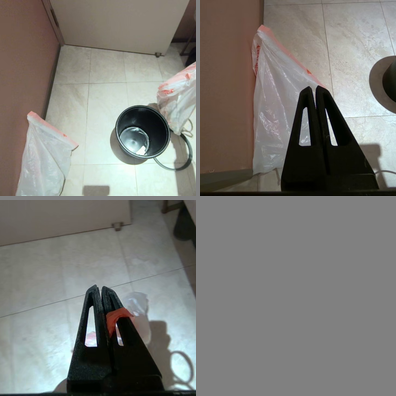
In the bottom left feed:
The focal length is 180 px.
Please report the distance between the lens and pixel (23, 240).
94.5 centimetres

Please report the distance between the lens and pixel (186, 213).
73.2 centimetres

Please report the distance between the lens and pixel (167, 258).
75.4 centimetres

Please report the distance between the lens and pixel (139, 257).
78.4 centimetres

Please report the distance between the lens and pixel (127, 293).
75.0 centimetres

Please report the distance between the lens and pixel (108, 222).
82.4 centimetres

